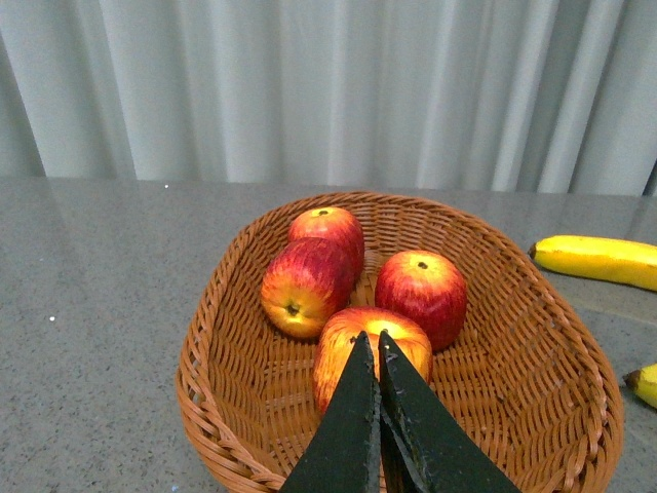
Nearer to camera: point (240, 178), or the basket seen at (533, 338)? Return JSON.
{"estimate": "basket seen at (533, 338)"}
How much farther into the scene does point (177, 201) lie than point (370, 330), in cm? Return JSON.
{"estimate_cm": 34.8}
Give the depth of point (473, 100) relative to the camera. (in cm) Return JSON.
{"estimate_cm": 60.1}
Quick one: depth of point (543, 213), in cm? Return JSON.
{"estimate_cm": 57.0}
